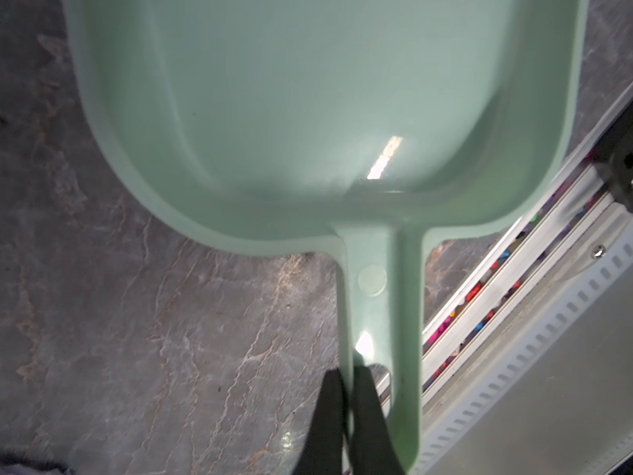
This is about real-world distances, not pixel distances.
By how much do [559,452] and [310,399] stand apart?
375mm

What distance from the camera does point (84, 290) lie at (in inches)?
4.69

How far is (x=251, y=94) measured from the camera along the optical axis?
9.2 cm

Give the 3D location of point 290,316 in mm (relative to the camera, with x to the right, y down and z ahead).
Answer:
(-13, 39, 144)

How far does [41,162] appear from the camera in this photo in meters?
0.098

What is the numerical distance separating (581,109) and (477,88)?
0.075 metres

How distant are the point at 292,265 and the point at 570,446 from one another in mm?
452

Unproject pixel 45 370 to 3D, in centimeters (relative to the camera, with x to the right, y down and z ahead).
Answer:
(-12.0, 5.5, 13.2)

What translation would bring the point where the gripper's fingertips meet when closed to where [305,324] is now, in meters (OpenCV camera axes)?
(-0.014, -0.005, 0.054)

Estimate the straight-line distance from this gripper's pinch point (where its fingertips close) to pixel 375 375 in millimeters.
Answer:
59

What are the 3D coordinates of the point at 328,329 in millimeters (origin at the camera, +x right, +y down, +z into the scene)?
(8, 49, 153)

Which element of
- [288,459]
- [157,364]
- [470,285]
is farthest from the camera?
[288,459]

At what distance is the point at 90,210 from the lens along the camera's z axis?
0.106 m

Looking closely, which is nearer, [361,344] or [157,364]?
[361,344]

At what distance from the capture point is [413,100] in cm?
9.8

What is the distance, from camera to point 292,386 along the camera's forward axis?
0.168 meters

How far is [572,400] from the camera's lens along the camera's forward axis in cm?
26.1

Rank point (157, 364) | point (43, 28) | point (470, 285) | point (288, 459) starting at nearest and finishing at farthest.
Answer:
point (43, 28)
point (157, 364)
point (470, 285)
point (288, 459)

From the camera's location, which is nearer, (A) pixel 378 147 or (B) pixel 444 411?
(A) pixel 378 147

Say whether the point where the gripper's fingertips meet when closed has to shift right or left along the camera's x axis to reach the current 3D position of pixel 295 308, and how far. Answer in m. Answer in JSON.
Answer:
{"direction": "left", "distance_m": 0.019}

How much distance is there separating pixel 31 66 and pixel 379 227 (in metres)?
0.114

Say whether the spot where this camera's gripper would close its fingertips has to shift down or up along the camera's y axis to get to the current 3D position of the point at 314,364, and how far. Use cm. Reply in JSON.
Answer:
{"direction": "down", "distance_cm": 2.2}

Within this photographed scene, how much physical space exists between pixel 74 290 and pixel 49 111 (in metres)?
0.064

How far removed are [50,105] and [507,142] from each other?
0.520 feet

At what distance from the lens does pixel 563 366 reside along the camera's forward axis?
0.749ft

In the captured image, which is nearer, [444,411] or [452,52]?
[452,52]

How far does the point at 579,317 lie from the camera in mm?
201
